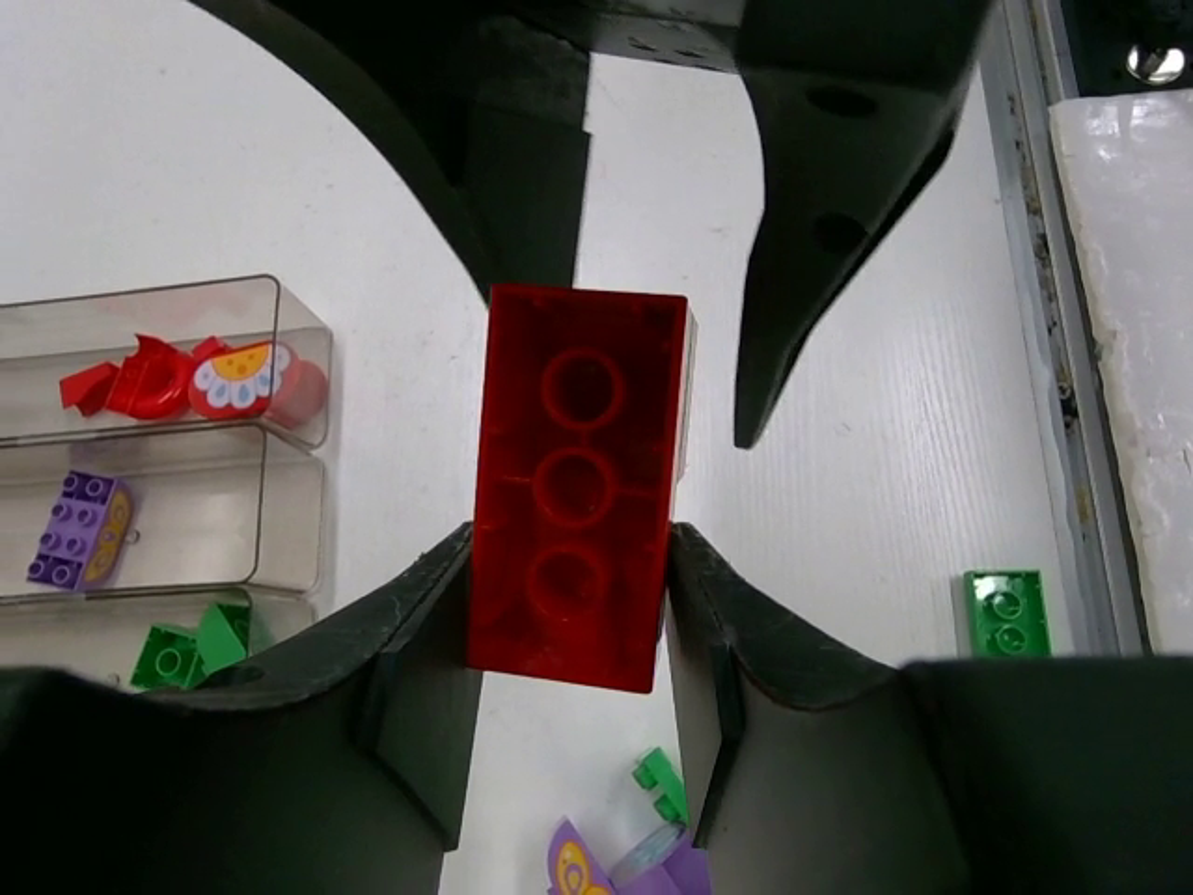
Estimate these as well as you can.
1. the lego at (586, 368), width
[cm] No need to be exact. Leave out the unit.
3
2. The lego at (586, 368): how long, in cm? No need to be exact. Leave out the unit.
6
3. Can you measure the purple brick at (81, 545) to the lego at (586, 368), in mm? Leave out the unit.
381
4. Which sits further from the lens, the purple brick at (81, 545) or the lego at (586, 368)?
purple brick
